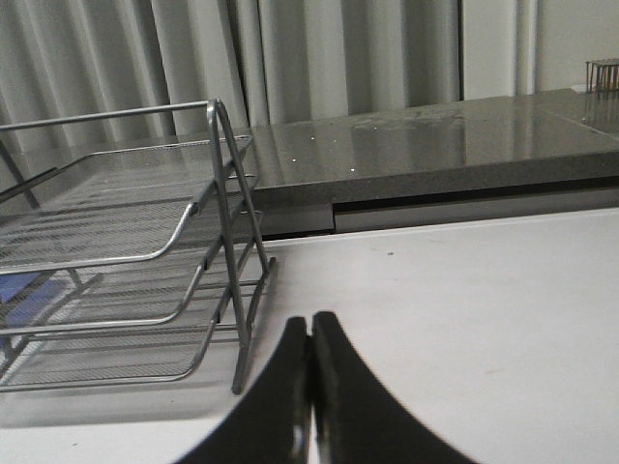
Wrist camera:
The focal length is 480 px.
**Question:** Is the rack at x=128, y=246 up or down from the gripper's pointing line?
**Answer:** down

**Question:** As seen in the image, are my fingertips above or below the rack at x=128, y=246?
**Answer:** below

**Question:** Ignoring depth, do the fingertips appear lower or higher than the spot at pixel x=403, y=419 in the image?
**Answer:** higher

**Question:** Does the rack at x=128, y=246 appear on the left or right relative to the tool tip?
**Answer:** left

